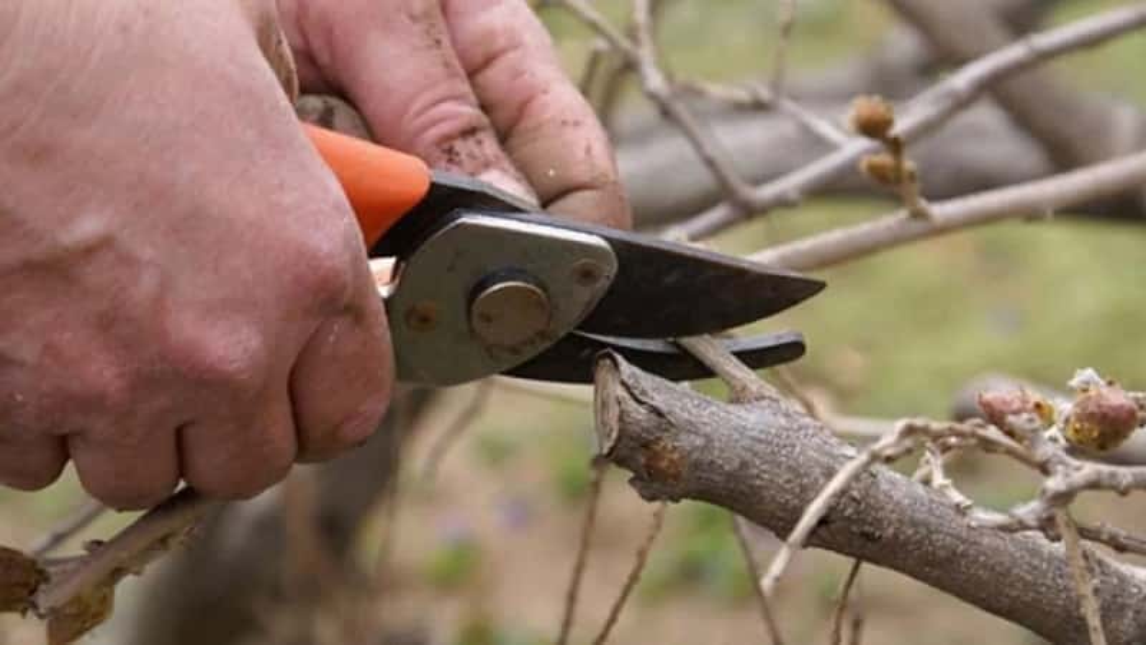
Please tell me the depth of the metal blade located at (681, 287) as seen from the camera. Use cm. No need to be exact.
The z-distance from the camera to the metal blade located at (681, 287) is 64 cm.
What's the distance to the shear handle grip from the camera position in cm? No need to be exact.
From the lens, the shear handle grip is about 63 cm away.
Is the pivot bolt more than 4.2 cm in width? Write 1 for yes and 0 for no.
0
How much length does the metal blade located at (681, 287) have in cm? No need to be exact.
The longest visible dimension of the metal blade located at (681, 287) is 7 cm.
